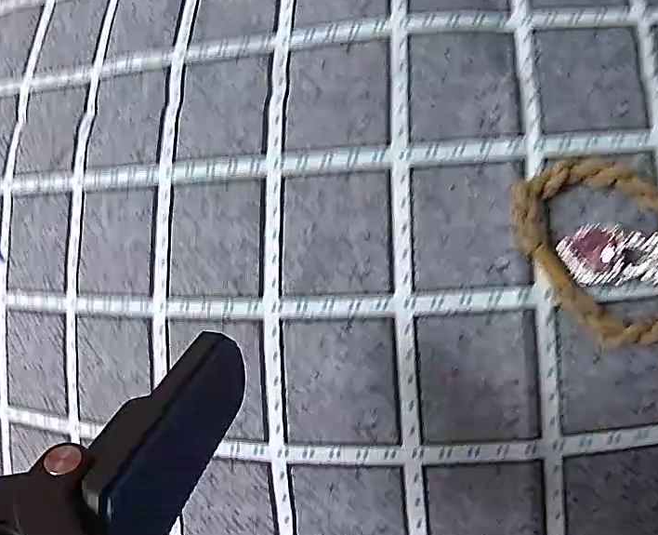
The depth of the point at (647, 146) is 15 centimeters.
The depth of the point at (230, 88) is 18 centimeters.
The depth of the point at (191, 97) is 19 centimeters.
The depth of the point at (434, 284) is 16 centimeters.
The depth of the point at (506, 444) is 15 centimeters.
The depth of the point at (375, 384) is 16 centimeters.
